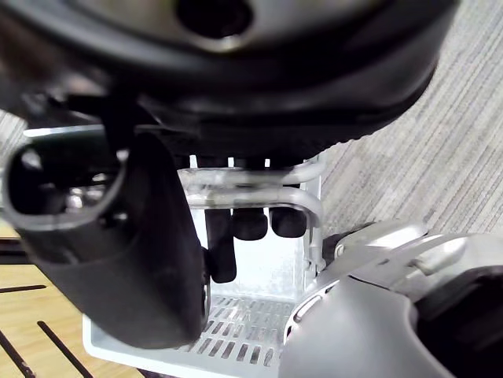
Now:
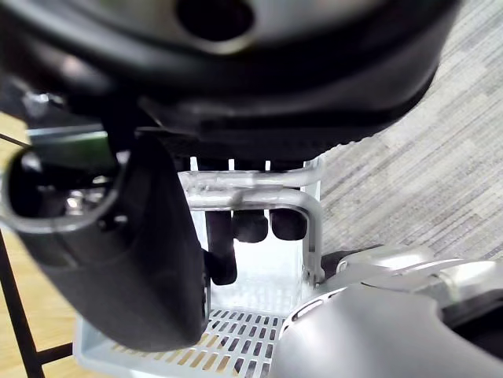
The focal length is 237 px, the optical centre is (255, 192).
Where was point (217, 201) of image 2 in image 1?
moved
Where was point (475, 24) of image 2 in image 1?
hidden
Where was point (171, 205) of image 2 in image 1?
on the gripper
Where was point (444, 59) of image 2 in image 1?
hidden
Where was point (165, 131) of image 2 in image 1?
on the gripper
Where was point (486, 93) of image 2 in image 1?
hidden
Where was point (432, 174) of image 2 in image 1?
[339, 189]
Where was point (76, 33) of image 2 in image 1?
on the gripper
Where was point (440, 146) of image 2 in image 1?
[337, 163]
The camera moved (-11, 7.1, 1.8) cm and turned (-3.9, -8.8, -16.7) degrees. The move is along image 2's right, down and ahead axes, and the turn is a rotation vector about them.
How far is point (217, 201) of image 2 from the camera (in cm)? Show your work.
Same point in image 1: it moved, so can't triangulate
Depth by eye ≈ 9.2 cm
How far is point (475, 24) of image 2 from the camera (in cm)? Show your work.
Same point in image 1: hidden, so can't triangulate
Depth by eye ≈ 52.6 cm
